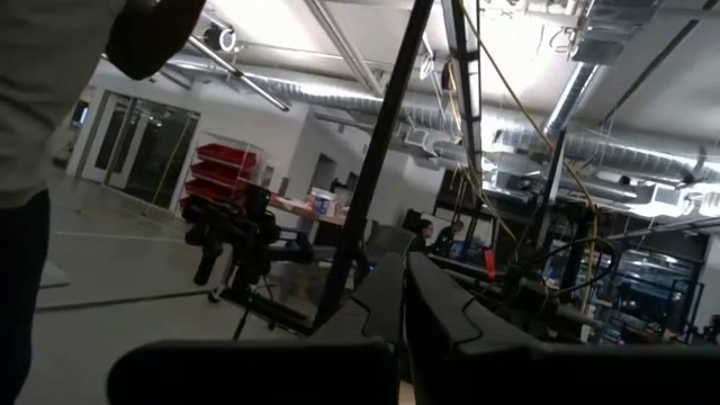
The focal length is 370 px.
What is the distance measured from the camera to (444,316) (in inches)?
2.60

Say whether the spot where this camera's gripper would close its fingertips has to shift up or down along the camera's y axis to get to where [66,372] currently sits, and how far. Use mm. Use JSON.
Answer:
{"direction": "down", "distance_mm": 729}

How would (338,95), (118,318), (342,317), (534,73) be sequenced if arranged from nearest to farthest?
1. (342,317)
2. (118,318)
3. (534,73)
4. (338,95)

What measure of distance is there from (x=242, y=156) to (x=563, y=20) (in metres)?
4.230

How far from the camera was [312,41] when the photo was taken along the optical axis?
13.889ft

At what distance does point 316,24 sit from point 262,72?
1.425 meters

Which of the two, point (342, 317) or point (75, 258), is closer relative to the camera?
point (342, 317)

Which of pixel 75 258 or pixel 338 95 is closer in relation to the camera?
pixel 75 258

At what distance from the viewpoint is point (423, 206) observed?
506.1 cm

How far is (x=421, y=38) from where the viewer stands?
0.832m

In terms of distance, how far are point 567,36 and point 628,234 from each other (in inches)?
123.98

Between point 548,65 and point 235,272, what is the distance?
3383 mm

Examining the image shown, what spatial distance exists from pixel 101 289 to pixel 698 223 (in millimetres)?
6239

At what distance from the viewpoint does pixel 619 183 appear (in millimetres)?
4535

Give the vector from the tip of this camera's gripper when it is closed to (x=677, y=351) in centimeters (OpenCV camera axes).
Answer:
(2.0, -0.4, -7.4)

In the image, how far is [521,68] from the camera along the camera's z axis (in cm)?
337.8

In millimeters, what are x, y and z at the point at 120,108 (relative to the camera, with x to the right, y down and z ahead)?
(-3468, -1383, 5204)

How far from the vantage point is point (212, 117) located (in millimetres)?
5300

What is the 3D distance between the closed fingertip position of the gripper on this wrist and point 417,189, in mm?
5059

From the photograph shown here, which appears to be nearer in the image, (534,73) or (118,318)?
(118,318)

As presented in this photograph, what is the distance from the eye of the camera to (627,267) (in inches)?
183.01

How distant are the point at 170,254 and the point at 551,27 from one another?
4126mm

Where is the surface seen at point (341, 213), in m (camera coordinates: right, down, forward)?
(-0.197, 0.082, 3.524)

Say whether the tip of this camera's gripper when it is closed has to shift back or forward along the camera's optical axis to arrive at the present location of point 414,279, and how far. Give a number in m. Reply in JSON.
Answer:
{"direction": "back", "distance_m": 0.026}

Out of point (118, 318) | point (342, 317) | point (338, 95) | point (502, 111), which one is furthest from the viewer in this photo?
point (338, 95)

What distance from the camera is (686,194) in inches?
172.99

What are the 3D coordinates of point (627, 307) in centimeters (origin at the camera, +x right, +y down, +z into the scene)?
(330.0, 128.1, 449.5)
